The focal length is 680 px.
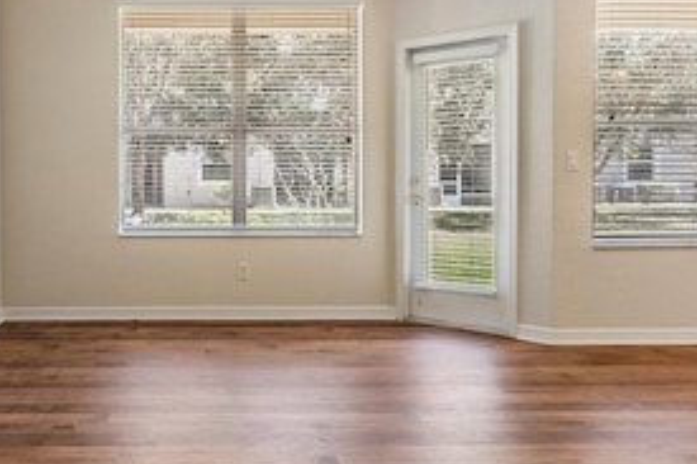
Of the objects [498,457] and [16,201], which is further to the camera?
[16,201]

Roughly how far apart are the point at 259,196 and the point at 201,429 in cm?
256

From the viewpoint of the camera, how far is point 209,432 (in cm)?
278

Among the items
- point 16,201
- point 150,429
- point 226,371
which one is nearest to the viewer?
point 150,429

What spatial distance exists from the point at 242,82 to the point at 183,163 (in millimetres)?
747

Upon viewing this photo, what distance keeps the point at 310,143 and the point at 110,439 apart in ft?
9.89

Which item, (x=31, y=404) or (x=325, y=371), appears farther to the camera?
(x=325, y=371)

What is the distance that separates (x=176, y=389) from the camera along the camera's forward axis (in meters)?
3.33

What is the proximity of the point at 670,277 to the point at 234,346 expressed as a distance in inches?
111

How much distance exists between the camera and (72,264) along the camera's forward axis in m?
4.76

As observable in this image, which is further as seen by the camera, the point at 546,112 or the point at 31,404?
the point at 546,112

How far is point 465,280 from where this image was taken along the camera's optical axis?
5122 millimetres

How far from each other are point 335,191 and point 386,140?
526 mm

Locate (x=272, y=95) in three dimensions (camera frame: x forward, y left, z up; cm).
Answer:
(507, 61, 103)

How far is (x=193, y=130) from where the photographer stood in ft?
16.3

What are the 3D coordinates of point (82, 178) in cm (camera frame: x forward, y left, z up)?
(473, 198, 39)

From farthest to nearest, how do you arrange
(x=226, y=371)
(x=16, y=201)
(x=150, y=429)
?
(x=16, y=201)
(x=226, y=371)
(x=150, y=429)

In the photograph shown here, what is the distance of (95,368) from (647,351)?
3334 millimetres

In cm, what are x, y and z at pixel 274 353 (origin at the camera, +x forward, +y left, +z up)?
(416, 48, -73)

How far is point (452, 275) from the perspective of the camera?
203 inches

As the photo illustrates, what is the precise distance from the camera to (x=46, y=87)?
4612 mm

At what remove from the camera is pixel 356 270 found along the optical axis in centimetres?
524

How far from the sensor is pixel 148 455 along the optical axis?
2508mm
